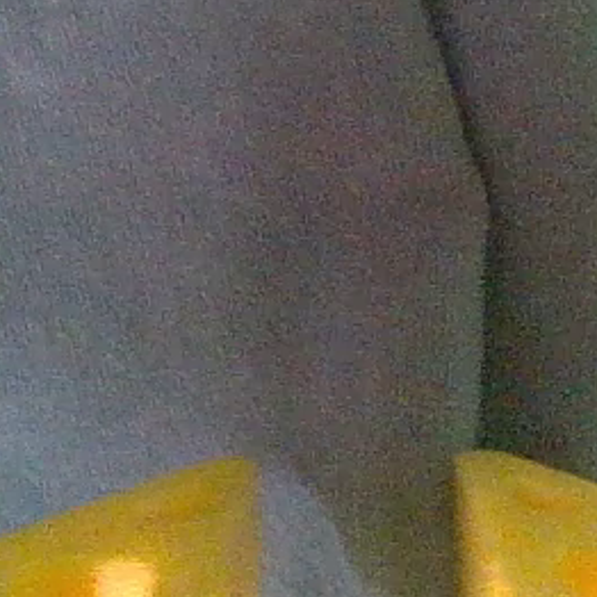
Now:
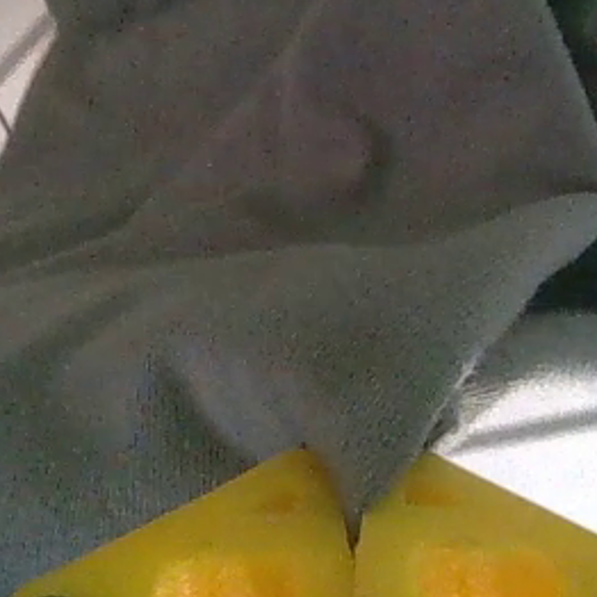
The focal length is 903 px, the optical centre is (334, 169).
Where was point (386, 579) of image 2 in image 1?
on the gripper
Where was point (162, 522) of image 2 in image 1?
on the gripper
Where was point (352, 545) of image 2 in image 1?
on the gripper
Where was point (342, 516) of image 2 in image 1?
on the gripper
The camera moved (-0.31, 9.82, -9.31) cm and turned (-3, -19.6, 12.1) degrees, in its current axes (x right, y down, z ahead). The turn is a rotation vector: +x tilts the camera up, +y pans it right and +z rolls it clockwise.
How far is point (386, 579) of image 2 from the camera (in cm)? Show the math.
Same point in image 1: it moves with the camera, so can't triangulate
Estimated depth ~ 6.5 cm
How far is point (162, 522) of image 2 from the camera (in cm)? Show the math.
Same point in image 1: it moves with the camera, so can't triangulate
Estimated depth ~ 7.5 cm
